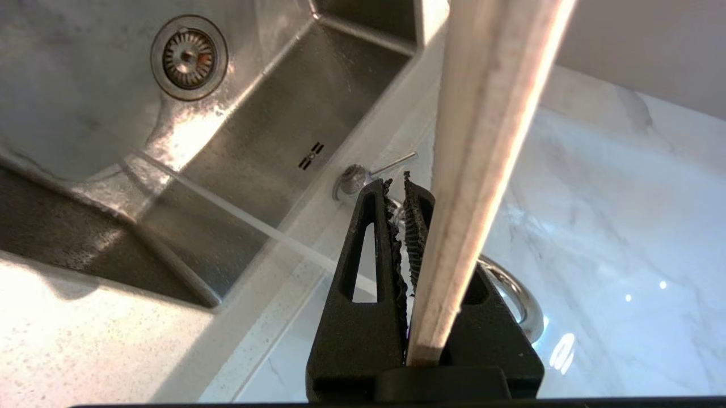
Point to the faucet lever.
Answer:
(392, 164)

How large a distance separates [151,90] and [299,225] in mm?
268

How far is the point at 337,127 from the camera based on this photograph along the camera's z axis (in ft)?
1.87

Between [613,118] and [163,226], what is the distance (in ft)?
2.49

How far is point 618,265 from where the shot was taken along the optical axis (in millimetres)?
523

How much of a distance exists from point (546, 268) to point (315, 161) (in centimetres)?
38.2

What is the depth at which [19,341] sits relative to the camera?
270 millimetres

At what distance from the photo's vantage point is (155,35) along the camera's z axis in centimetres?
45.5

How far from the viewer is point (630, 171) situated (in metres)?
0.58

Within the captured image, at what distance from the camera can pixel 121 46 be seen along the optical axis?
43.0cm

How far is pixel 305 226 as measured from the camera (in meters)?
0.55

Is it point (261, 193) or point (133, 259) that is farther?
point (261, 193)

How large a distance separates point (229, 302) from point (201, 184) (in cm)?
18.9

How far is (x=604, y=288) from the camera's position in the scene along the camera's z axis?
515mm

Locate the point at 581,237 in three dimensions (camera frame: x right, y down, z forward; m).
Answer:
(0.331, 0.048, 0.549)

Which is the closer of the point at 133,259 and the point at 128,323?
the point at 128,323

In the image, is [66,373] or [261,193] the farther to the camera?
[261,193]

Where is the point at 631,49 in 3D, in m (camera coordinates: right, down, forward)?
(0.442, -0.257, 0.590)
